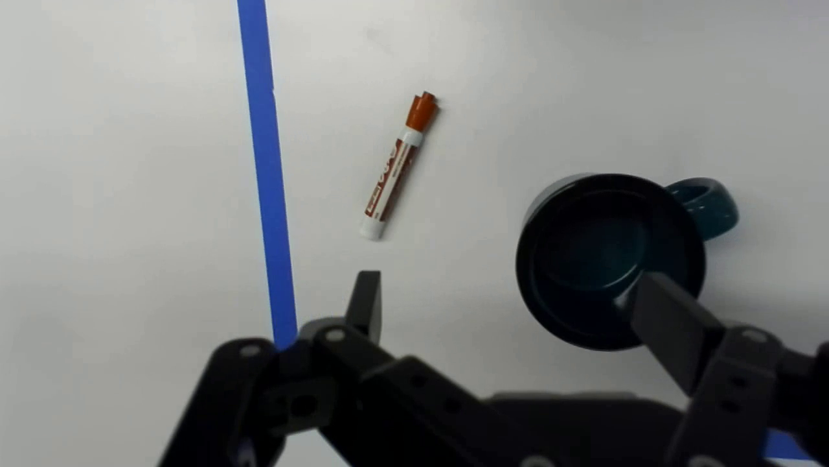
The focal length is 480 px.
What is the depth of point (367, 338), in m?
0.124
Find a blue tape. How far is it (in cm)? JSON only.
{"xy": [277, 276], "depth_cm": 41.2}
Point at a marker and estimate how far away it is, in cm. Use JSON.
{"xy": [421, 112], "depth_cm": 35.3}
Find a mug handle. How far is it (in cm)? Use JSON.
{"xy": [703, 196], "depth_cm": 29.1}
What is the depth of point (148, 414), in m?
0.469
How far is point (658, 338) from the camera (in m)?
0.144
